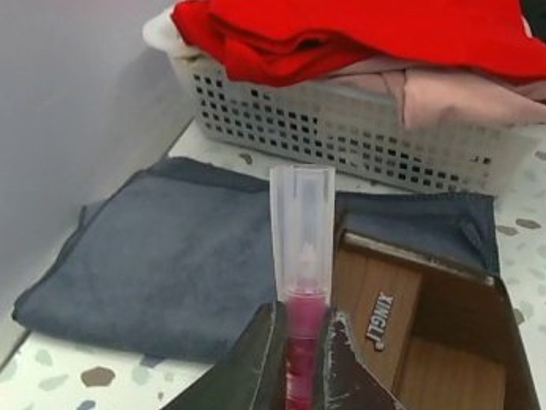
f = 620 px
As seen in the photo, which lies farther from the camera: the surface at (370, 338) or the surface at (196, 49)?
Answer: the surface at (196, 49)
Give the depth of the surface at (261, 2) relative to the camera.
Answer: 0.432 meters
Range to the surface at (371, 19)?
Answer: 0.433 meters
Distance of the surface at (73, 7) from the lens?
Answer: 0.451 meters
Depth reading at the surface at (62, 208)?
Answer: 0.477 meters
